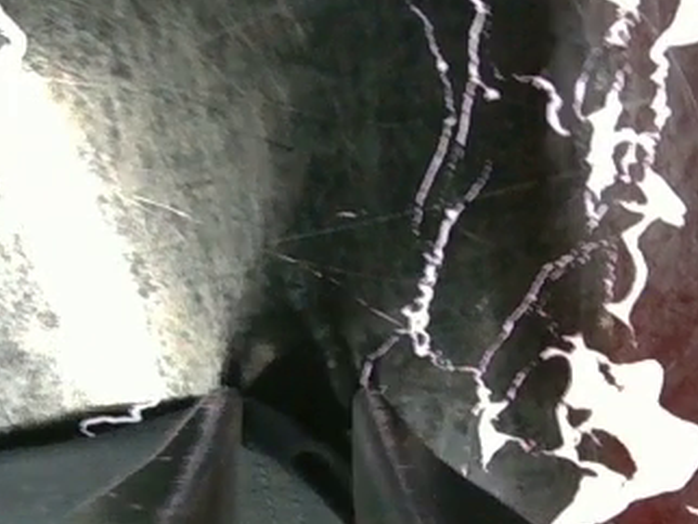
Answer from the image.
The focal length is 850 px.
### How long would a straight line from the point at x=267, y=354 to the point at x=612, y=70 be in centimeters? Tell me briefly.
It comes to 7.1 centimetres.

### How long would a straight line from the point at x=579, y=520 to the point at x=649, y=143 be in centimeters? Tell me briefly.
It comes to 7.5 centimetres.

### How long would a straight line from the point at x=139, y=100 to the point at x=321, y=102 be in centimeters? Tell me briefly.
It comes to 2.7 centimetres.

### Quick one: depth of the point at x=562, y=137 in centimeters? Tell me briefly.
Roughly 13.0 centimetres from the viewpoint.

### Quick one: depth of the point at x=579, y=520 in centimeters? Tell me briefly.
Maybe 16.3 centimetres.

### Along the viewing direction, how far away is the point at x=321, y=102 in centimeters? Tell me briefly.
Roughly 12.7 centimetres from the viewpoint.

### Camera distance of the point at x=267, y=354 in centimeters? Tell me briefly.
14.6 centimetres from the camera.

